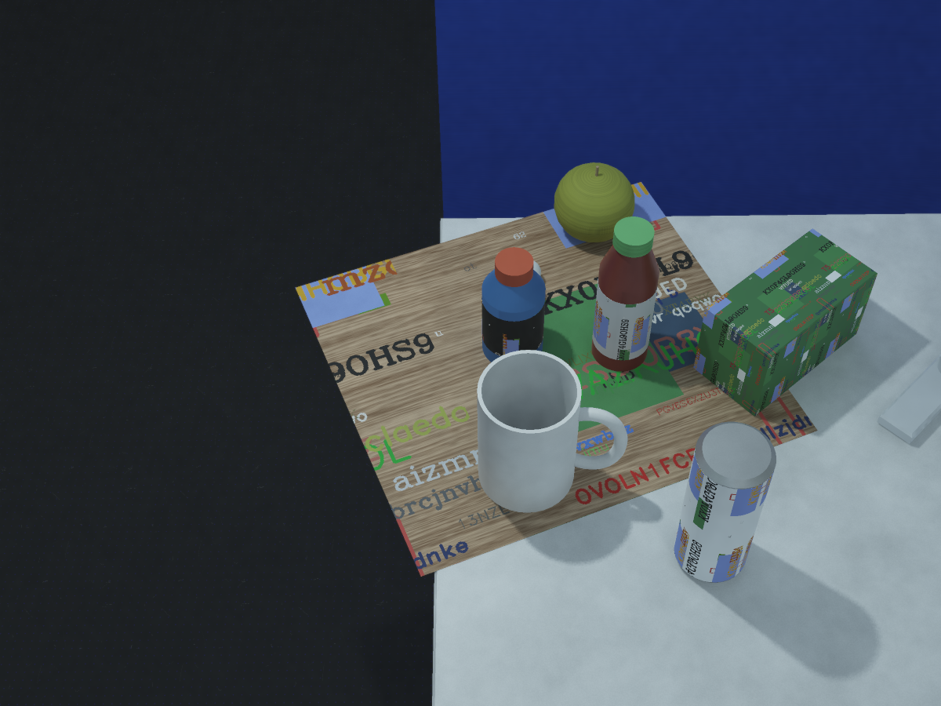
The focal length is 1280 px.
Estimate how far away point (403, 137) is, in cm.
219.4
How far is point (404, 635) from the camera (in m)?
1.617
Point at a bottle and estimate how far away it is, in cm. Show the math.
Position in the image: (626, 296)
Edges: (597, 289), (655, 298)
Size in the image = √((655 - 597)² + (298 - 289)²) = 59 px
Actual size ≈ 4.5 cm
Depth = focal length × actual size / size in the image = 1280 × 4.5 / 59 = 97.6 cm
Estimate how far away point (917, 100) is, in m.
1.474
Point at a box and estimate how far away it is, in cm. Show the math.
Position in the image: (782, 321)
Edges: (709, 379), (856, 259)
Size in the image = √((856 - 709)² + (379 - 259)²) = 190 px
Actual size ≈ 15.0 cm
Depth = focal length × actual size / size in the image = 1280 × 15.0 / 190 = 101.1 cm
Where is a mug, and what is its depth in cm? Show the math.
Position in the image: (539, 454)
Edges: (478, 465), (580, 393)
Size in the image = √((580 - 478)² + (465 - 393)²) = 125 px
Actual size ≈ 9.6 cm
Depth = focal length × actual size / size in the image = 1280 × 9.6 / 125 = 98.3 cm
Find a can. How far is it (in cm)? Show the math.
Position in the image: (723, 500)
Edges: (685, 490), (759, 513)
Size in the image = √((759 - 685)² + (513 - 490)²) = 77 px
Actual size ≈ 5.1 cm
Depth = focal length × actual size / size in the image = 1280 × 5.1 / 77 = 84.8 cm
